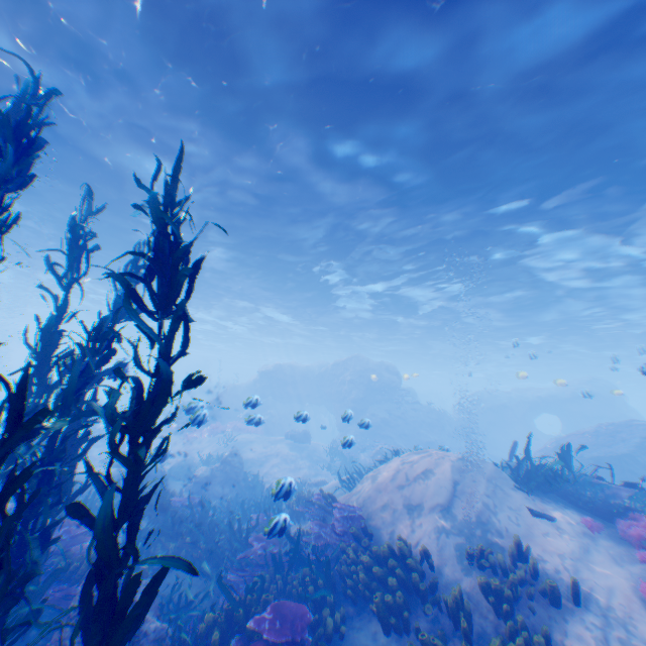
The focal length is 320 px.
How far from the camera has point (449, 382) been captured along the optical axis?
68125 mm

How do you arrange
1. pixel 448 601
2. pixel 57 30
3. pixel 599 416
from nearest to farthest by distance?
1. pixel 448 601
2. pixel 57 30
3. pixel 599 416

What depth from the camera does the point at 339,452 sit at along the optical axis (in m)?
23.2

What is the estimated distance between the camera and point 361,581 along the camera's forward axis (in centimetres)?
683

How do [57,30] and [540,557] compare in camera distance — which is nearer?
[540,557]

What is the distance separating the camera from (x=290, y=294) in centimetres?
2461

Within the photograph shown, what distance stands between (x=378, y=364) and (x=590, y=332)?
56.9ft

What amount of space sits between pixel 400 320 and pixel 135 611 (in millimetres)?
26885

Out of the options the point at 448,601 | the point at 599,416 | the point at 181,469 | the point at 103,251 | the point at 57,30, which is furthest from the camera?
the point at 599,416

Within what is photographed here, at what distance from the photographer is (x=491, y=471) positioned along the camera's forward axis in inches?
372

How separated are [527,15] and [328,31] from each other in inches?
162

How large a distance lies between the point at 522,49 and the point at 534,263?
37.8 ft

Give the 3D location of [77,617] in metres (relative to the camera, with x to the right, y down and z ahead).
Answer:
(-4.00, 4.79, 5.25)

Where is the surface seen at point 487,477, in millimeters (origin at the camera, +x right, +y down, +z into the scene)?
(4681, 4422, 9219)

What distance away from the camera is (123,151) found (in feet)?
38.0

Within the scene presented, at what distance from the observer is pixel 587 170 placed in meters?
10.2

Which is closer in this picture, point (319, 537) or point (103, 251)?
point (319, 537)

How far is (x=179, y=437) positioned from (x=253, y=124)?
24.2 meters

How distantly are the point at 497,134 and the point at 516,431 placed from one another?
29.6m

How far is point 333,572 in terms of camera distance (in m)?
7.98

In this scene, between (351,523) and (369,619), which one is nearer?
(369,619)

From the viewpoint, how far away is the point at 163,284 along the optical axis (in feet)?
12.9

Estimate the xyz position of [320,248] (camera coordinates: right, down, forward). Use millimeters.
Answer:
(-134, -3930, 17109)
